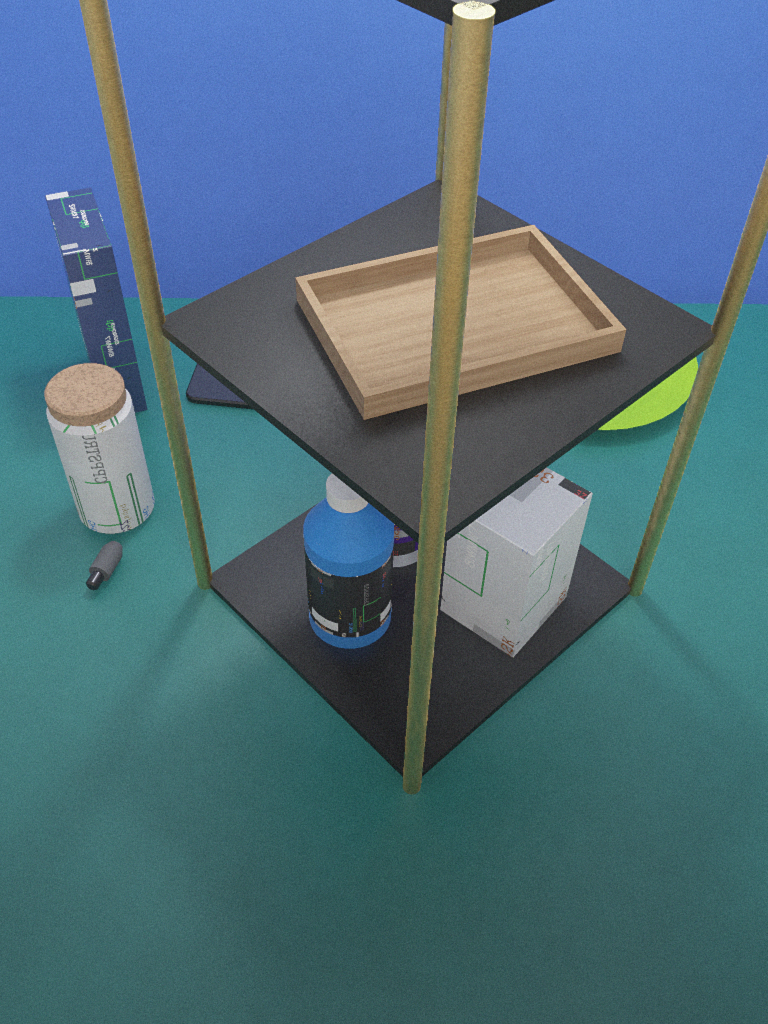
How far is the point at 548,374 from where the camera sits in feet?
1.958

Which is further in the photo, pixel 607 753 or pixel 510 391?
pixel 607 753

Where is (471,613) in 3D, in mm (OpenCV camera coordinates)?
(67, 78, 774)

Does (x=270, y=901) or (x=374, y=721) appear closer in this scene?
(x=270, y=901)

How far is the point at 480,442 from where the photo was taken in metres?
0.558

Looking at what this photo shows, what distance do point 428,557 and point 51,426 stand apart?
0.397 meters

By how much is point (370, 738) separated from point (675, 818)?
220 mm

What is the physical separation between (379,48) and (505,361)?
0.698 metres

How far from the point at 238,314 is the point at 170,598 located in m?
0.281

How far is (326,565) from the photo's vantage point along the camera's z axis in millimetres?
705

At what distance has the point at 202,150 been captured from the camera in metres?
1.213

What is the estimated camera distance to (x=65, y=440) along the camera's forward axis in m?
0.773

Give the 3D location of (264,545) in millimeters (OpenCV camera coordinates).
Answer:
(-100, 28, 844)

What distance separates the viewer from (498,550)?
702 millimetres

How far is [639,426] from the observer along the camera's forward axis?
95.8 cm

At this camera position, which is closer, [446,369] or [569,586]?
[446,369]

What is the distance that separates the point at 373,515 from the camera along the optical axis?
27.53 inches
